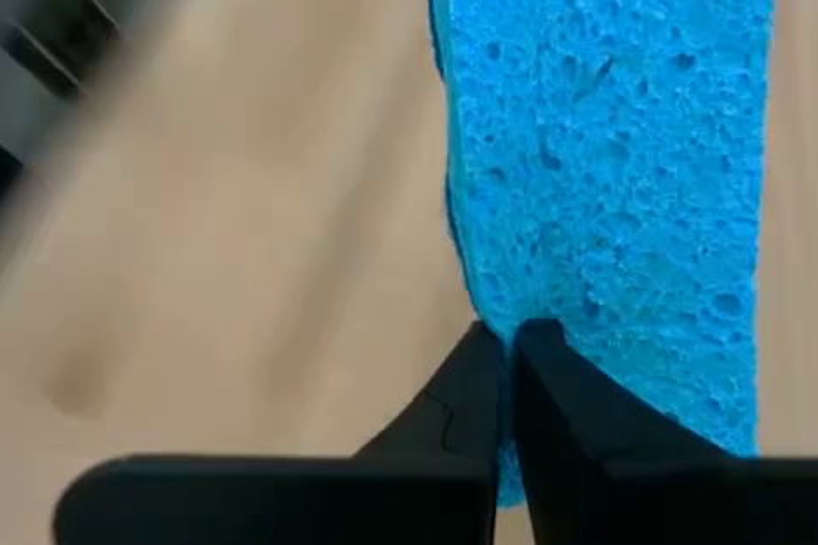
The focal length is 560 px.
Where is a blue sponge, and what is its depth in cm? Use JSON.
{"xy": [604, 23], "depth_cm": 9.6}
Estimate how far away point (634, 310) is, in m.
0.103
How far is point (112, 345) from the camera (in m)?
0.242
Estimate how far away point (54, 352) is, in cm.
24.6
